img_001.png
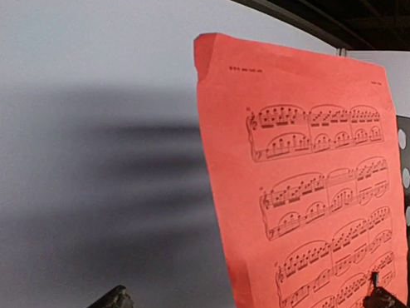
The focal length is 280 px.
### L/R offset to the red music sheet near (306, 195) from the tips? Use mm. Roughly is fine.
right by 37

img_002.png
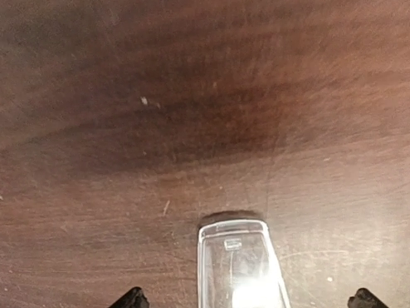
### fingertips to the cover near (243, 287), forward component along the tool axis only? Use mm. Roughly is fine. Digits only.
52

